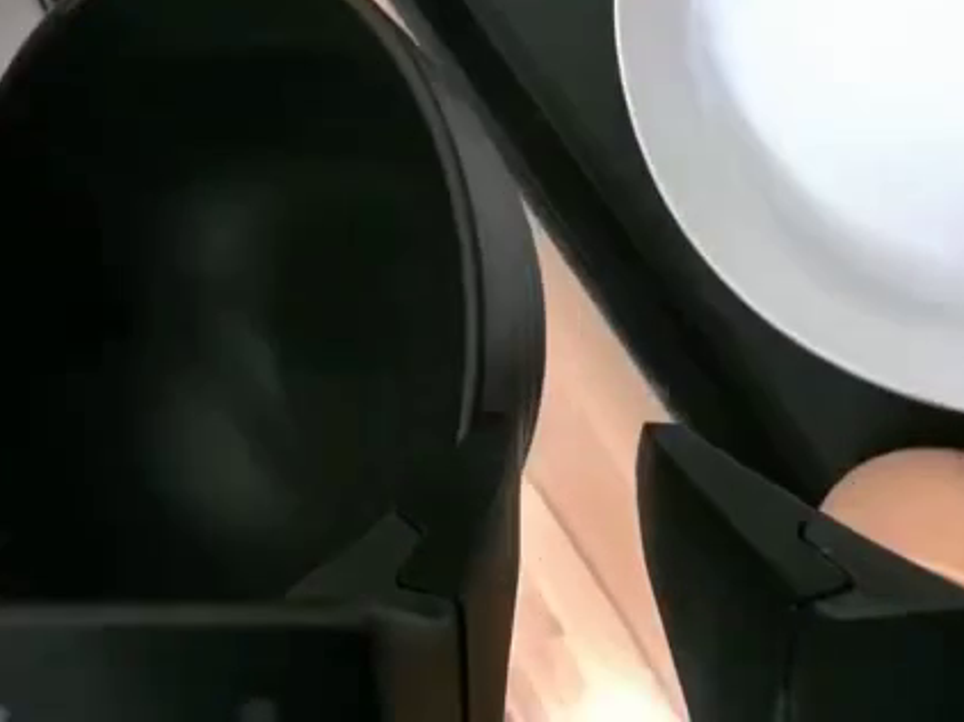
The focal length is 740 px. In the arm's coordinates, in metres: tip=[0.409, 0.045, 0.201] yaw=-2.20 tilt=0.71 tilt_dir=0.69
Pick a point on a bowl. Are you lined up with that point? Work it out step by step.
Bowl: pixel (209, 291)
Where the gripper would land if lowered vertically: (891, 296)
Gap right in the picture ~ -0.123 m
Gap up in the picture ~ 0.011 m
Picture right, in the arm's axes = (cos(yaw), sin(yaw)) = (cos(-2.20), sin(-2.20)) = (-0.589, -0.808)
Picture up, in the arm's axes = (-sin(yaw), cos(yaw)) = (0.808, -0.589)
Move = gap right * picture right + gap up * picture up = -0.123 * (-0.589, -0.808) + 0.011 * (0.808, -0.589) = (0.081, 0.093) m
New position = tip + move = (0.409, 0.045) + (0.081, 0.093) = (0.490, 0.138) m
Distance to move = sqrt(0.081**2 + 0.093**2) = 0.123 m
Lined up (within 0.02 m)? 0.123 >= 0.02, so no
